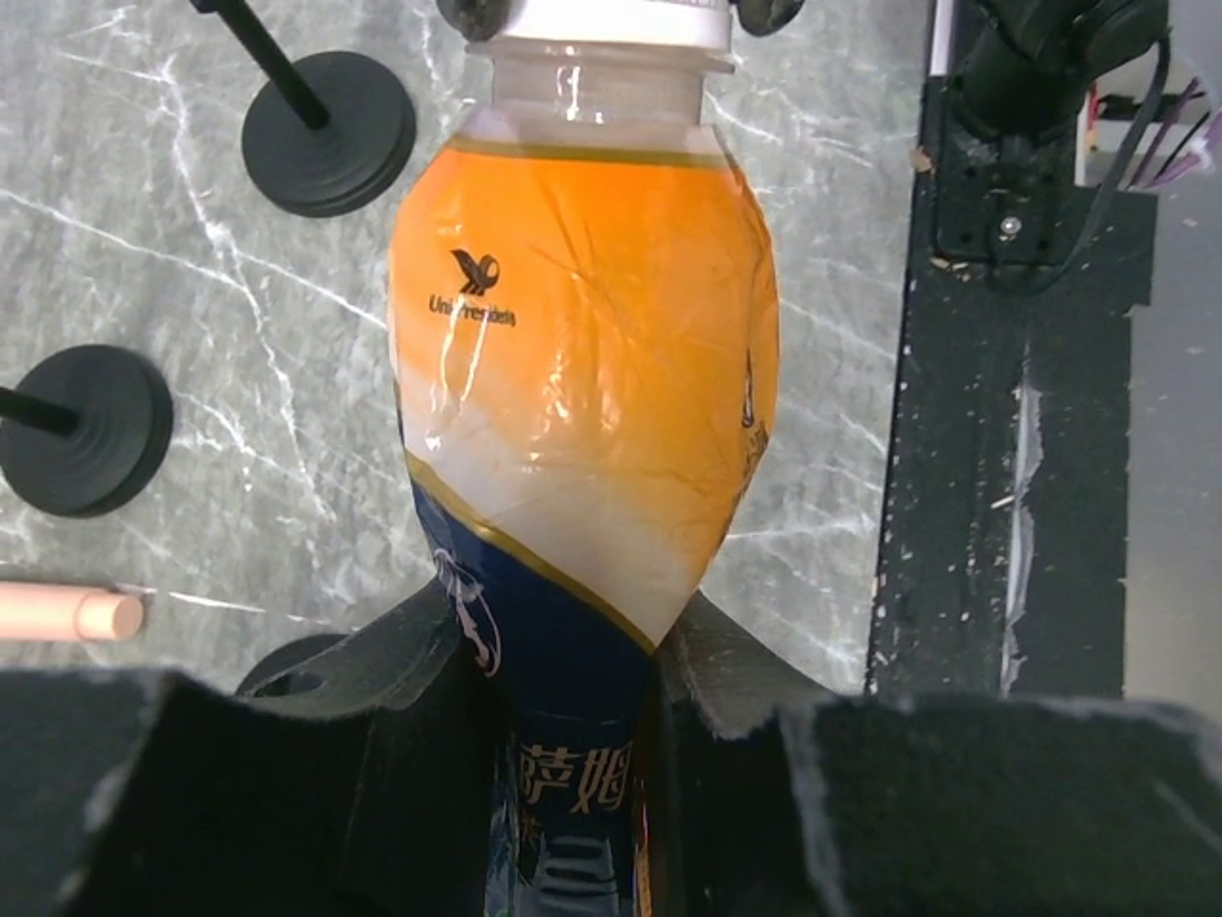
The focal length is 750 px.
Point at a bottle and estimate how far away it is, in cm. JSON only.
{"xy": [583, 276], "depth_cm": 7.6}
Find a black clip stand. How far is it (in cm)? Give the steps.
Position in the image: (329, 134)
Edge pixels: (249, 113), (385, 68)
Size in pixels = √((385 - 249)² + (113 - 68)²) = 143 px
Physical size ≈ 9.4 cm
Depth = focal length · physical size / size in pixels = 750 · 9.4 / 143 = 49.3 cm
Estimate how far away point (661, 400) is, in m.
0.08
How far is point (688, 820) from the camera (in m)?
0.05
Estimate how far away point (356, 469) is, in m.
0.44
